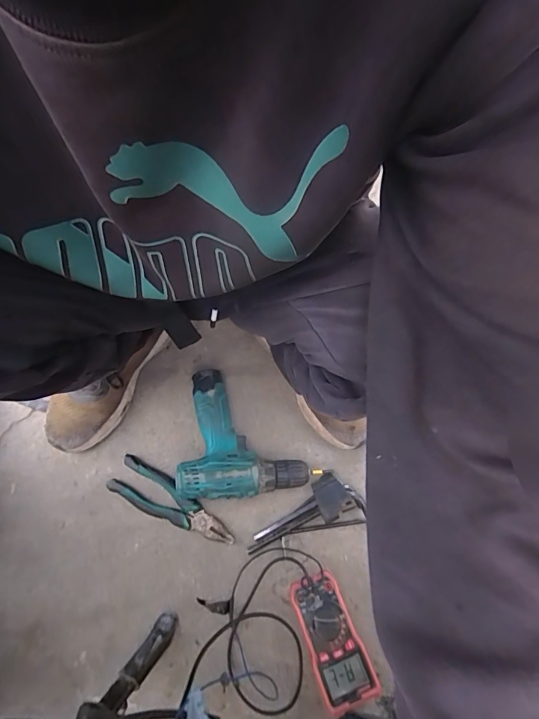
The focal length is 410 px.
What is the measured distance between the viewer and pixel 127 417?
2.148ft

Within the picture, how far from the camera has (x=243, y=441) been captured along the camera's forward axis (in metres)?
0.615

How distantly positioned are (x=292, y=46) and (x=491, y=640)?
264 mm

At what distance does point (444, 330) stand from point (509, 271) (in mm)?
35

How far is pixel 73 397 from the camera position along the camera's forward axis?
0.607 meters

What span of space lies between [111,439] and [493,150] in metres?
0.618

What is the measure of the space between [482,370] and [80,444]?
583 millimetres

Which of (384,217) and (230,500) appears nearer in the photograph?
(384,217)

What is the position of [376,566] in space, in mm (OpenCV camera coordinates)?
(57, 109, 218)

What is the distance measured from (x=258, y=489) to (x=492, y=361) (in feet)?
1.480

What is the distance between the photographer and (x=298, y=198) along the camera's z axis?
21.9cm

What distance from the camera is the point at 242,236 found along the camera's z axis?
25.3 cm

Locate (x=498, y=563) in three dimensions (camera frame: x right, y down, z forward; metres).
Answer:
(0.104, 0.092, 0.187)

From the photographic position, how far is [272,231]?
0.782 ft

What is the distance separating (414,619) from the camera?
0.197m

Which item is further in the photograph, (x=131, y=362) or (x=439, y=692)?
(x=131, y=362)

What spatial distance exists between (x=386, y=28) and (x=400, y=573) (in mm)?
238

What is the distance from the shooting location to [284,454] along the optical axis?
0.629 meters

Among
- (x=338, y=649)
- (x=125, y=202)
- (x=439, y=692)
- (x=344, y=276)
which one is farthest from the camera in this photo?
(x=338, y=649)

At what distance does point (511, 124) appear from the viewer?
15.3cm

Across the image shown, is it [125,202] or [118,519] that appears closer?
[125,202]

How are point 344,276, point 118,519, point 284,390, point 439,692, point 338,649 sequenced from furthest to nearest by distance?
point 284,390, point 118,519, point 338,649, point 344,276, point 439,692

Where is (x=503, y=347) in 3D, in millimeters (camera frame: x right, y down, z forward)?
(96, -5, 170)
